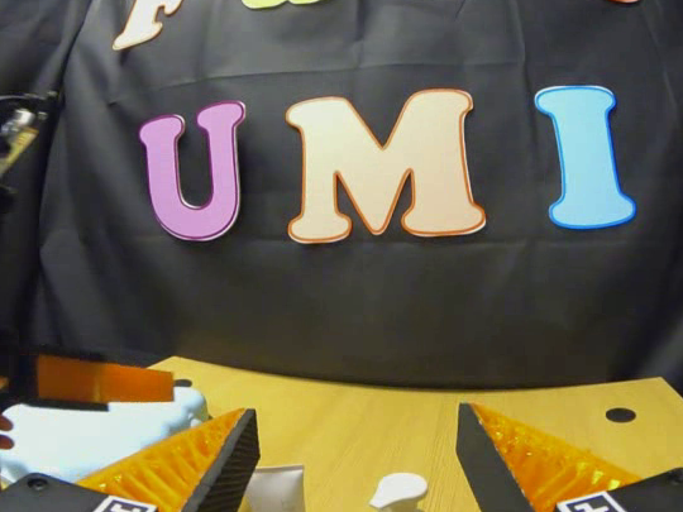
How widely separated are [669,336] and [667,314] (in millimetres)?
58

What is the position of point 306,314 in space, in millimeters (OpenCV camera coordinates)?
(-68, 129, 771)

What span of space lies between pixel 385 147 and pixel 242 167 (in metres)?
0.294

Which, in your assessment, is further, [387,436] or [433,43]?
[433,43]

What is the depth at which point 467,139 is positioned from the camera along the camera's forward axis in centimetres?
68.9

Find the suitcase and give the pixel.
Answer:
[84, 438]

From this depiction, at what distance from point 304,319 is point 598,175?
0.644 m

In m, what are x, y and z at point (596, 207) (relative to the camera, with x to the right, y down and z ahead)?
(0.459, -0.093, 0.614)

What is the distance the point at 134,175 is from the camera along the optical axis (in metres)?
0.845

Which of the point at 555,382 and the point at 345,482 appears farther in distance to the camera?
the point at 555,382

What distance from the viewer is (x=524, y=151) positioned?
65.8 cm

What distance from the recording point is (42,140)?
2.761 ft

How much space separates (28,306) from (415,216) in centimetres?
102.4

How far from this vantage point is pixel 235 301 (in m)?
0.806

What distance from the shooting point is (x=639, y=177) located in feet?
1.918

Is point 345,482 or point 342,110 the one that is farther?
point 342,110

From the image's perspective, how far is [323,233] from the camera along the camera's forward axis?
0.747 metres

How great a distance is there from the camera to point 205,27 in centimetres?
82.8
